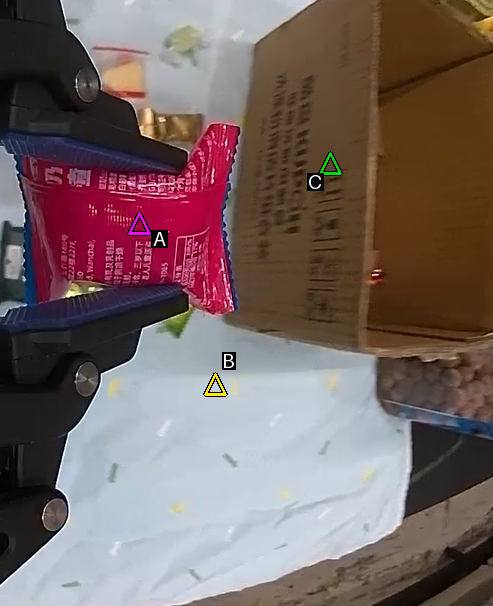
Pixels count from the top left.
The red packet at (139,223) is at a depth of 0.114 m.
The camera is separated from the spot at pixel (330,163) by 0.242 m.
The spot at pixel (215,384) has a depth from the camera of 0.349 m.
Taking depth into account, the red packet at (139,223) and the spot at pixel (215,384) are 0.249 m apart.
